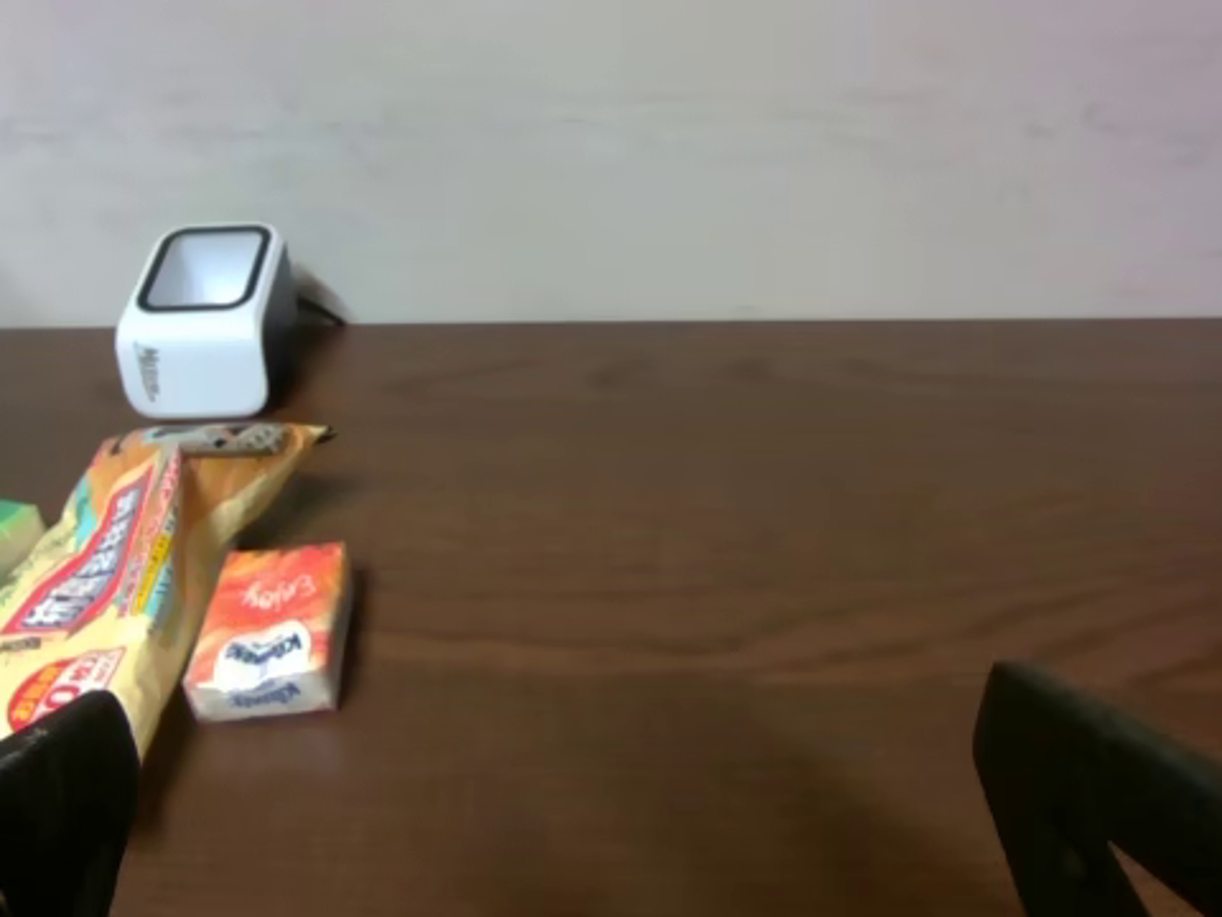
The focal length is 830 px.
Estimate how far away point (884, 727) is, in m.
0.29
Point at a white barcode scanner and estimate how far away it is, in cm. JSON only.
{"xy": [202, 317], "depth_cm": 48.3}
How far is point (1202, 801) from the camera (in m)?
0.06
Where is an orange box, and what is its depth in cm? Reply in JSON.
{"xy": [268, 632], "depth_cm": 30.5}
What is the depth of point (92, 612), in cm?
30.4
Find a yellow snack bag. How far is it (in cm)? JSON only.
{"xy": [64, 612], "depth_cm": 30.9}
